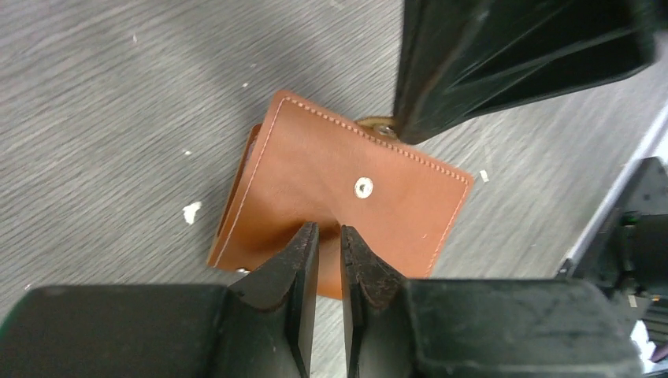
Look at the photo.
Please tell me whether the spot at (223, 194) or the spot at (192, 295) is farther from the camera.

spot at (223, 194)

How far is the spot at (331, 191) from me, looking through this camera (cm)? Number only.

15.2

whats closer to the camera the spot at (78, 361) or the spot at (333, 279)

spot at (78, 361)

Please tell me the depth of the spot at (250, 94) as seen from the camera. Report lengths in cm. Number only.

17.1

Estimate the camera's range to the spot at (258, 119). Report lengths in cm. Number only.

17.1

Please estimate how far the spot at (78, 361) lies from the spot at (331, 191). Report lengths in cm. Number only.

12.5

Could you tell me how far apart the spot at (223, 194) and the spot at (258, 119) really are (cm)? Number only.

4.2

